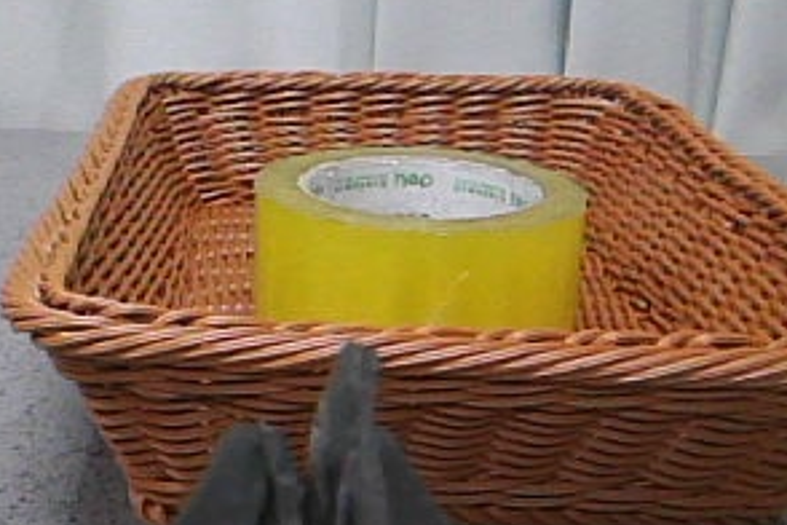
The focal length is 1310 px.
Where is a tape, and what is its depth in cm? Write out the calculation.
Pixel: (386, 237)
Opposite edges: (257, 233), (581, 241)
Size in pixels = √((581 - 257)² + (241 - 233)²) = 324 px
Physical size ≈ 10.3 cm
Distance from the camera = focal length · physical size / size in pixels = 1310 · 10.3 / 324 = 41.6 cm
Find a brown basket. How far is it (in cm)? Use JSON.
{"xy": [600, 432], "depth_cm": 31.5}
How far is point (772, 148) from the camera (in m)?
0.82
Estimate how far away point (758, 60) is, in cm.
79.7
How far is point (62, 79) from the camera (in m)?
0.79
